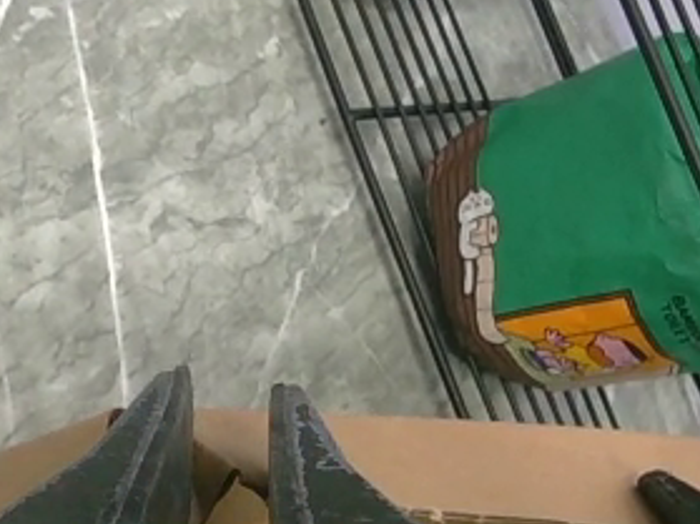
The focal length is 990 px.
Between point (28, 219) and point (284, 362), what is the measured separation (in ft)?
0.350

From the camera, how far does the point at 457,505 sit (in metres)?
0.176

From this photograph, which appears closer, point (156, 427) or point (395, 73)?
point (156, 427)

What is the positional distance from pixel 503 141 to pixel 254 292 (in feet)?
0.382

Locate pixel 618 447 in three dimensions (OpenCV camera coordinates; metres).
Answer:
(0.064, 0.044, 0.239)

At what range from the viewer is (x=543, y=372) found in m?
0.399

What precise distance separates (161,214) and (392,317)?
11.1 cm

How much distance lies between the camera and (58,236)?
31.3 centimetres

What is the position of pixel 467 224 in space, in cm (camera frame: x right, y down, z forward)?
(4.6, -1.5, 39.6)

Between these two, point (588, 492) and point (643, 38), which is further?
point (643, 38)

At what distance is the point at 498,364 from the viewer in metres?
0.403

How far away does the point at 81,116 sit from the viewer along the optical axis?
334mm

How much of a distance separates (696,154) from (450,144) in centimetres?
12.3

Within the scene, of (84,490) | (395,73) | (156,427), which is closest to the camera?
(84,490)

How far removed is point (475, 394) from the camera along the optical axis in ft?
1.383

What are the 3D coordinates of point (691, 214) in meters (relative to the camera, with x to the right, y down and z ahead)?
(0.112, -0.015, 0.334)

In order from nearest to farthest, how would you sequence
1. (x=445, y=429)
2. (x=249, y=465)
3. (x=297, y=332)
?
(x=249, y=465) → (x=445, y=429) → (x=297, y=332)

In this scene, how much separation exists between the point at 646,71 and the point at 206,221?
16.6 centimetres

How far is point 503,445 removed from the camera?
20.7 cm

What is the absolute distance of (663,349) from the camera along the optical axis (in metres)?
0.364

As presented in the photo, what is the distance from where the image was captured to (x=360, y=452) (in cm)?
17.4
